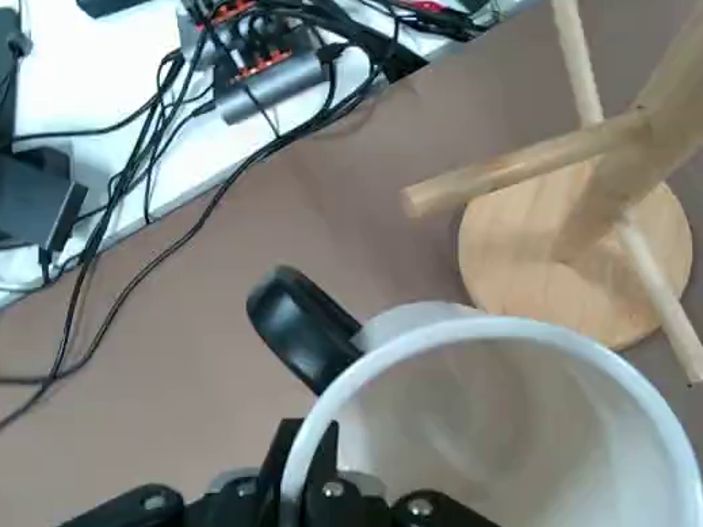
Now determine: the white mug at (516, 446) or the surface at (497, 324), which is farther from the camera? white mug at (516, 446)
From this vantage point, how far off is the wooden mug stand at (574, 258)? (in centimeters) 36.1
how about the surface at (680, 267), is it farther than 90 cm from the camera No.
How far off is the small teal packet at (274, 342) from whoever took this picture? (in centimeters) Small teal packet not found.
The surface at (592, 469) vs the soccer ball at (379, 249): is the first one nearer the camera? Soccer ball not visible.
